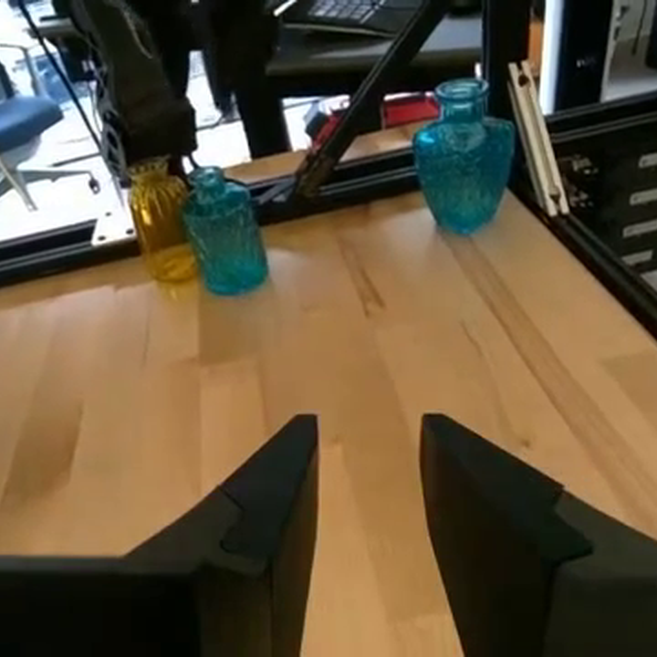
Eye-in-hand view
In this picture, the blue vase near [462, 146] is left of the gripper or right? Right.
Would a 100cm advance of the TCP along its approach vector fall short of the blue vase near [462, 146]? No.
Find how much the blue vase near [462, 146] is above or below the end effector axis, per the wrist camera. 3.4cm up.
